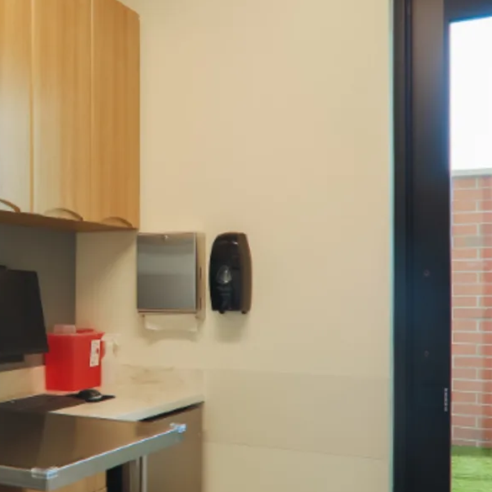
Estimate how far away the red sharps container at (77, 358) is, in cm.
324.0
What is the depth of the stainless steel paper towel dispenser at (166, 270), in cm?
328.3
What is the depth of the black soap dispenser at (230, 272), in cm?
313.3
